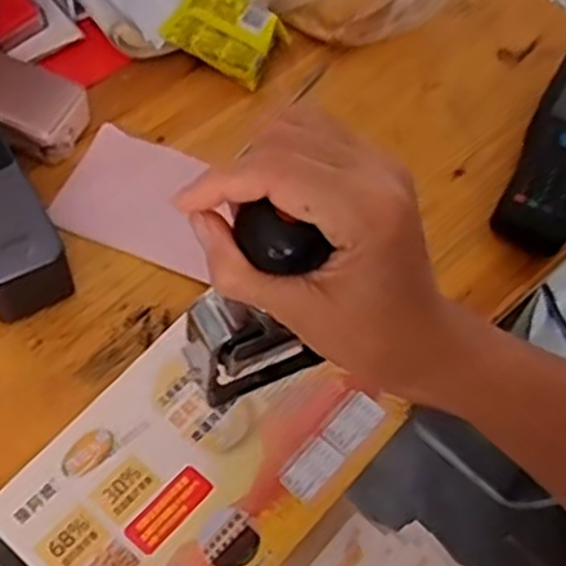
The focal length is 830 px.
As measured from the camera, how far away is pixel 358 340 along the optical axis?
1.054 ft

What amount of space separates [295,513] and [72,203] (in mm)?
284

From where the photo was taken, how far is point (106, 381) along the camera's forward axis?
49.5cm

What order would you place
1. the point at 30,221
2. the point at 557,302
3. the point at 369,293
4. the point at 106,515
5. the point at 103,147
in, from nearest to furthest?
the point at 369,293 < the point at 106,515 < the point at 30,221 < the point at 103,147 < the point at 557,302

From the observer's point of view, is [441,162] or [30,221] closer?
[30,221]

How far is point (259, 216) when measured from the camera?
1.010 ft

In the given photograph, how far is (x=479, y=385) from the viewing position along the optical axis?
0.342 m

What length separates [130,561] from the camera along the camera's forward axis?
43.1 centimetres

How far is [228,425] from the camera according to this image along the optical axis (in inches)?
18.84

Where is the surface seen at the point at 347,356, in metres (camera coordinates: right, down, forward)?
(0.025, 0.029, 0.325)

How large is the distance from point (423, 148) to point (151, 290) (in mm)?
221

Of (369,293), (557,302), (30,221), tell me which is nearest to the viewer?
(369,293)

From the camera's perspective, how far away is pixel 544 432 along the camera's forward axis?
35.2 centimetres

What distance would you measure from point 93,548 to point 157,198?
0.261 meters

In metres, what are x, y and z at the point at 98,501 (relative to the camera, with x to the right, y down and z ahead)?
(-0.102, 0.121, 0.446)

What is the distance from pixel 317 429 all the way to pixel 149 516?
4.27 inches

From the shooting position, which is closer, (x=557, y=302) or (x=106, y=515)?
(x=106, y=515)

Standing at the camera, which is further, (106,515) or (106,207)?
(106,207)

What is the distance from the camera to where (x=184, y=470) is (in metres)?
0.461

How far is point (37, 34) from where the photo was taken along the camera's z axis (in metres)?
0.624

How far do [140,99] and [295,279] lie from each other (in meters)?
0.360

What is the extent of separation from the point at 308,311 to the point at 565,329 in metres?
0.601

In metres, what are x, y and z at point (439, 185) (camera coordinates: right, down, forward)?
(0.108, -0.066, 0.587)
